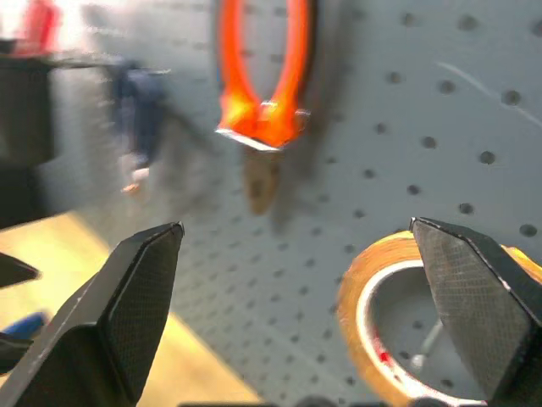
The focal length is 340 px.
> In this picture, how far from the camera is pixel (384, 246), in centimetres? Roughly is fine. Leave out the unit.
17
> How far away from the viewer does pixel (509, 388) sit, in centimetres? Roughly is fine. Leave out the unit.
7
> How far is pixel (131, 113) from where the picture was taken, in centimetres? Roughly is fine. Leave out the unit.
28
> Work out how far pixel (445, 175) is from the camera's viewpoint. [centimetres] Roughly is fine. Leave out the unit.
15
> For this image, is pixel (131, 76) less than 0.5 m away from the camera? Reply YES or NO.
YES
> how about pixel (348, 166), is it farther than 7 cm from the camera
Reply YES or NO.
YES
